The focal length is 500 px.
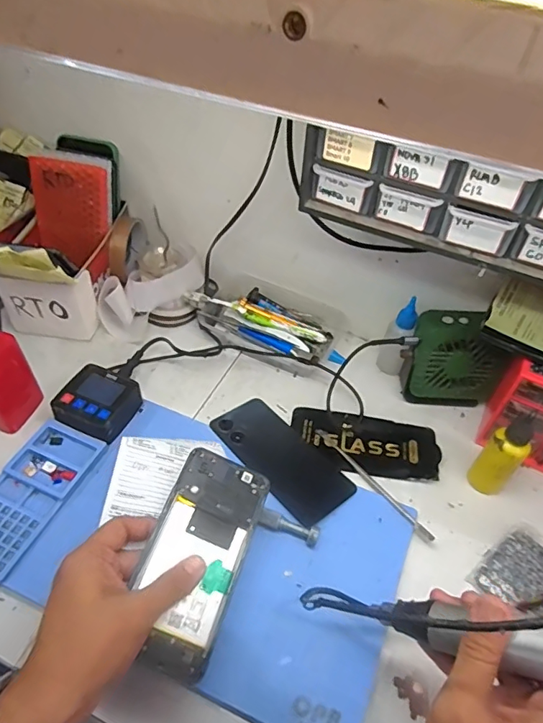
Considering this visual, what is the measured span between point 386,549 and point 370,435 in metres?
0.130

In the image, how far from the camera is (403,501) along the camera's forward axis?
50.6cm

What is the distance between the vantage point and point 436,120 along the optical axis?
0.553 feet

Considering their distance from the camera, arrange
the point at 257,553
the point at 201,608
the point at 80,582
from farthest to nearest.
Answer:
the point at 257,553, the point at 201,608, the point at 80,582

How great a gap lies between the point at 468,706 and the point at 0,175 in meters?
0.719

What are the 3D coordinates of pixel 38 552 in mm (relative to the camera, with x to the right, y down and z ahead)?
(-208, 171, 447)

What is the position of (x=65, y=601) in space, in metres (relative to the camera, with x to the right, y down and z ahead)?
(-0.135, 0.159, 0.329)

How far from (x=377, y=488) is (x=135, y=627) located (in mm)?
275

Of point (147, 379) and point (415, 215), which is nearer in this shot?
point (415, 215)

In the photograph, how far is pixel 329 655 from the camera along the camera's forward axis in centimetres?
40.3

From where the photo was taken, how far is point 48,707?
0.297m

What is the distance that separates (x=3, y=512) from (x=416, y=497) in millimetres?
397

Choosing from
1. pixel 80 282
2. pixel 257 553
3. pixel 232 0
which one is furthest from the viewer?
pixel 80 282

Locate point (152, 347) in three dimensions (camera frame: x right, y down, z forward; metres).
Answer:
(-0.141, -0.016, 0.599)

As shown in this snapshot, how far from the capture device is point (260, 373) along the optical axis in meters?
0.609

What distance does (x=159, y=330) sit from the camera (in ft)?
2.029

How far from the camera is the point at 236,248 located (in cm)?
64.1

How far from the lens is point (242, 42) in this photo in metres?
0.175

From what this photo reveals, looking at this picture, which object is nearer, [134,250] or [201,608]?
[201,608]

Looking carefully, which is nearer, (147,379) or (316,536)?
(316,536)

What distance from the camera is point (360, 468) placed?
52.8cm

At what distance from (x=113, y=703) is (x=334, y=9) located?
449 millimetres

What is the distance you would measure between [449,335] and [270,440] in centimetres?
22.0
